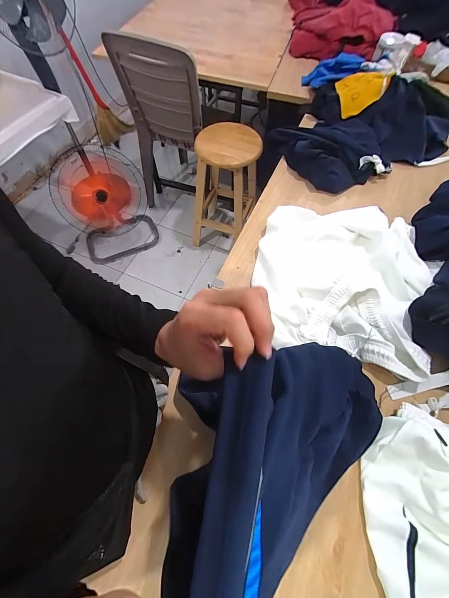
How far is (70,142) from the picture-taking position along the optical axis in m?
1.985

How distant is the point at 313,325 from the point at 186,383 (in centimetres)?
28.6

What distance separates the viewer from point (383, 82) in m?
0.816

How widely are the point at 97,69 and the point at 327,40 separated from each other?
5.785 feet

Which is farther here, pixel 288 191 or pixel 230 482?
pixel 288 191

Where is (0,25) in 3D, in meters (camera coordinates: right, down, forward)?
(-0.904, -1.107, 1.062)

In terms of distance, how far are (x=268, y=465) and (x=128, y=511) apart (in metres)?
0.226

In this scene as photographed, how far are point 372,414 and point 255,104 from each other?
277.2 centimetres

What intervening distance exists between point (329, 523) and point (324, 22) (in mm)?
1833

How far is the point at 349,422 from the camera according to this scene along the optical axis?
1.412 feet

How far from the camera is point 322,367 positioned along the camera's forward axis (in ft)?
1.487

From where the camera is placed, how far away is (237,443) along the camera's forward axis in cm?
21.3

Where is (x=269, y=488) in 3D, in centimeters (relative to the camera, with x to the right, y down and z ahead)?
(4.4, 18.6, 25.9)

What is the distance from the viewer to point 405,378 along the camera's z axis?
49.6 cm

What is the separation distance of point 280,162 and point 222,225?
0.699 metres

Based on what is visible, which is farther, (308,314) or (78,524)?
(308,314)

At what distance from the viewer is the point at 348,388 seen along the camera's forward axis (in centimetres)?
45.6

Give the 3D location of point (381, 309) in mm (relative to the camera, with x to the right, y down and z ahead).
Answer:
(330, 22, 554)

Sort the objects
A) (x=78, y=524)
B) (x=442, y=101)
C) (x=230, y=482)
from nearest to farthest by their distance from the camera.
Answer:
(x=230, y=482), (x=78, y=524), (x=442, y=101)

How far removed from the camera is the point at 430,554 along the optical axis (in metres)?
0.374

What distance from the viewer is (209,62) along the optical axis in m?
1.257

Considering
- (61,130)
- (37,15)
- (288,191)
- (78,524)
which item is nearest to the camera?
(78,524)

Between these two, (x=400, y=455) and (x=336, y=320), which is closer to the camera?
(x=400, y=455)
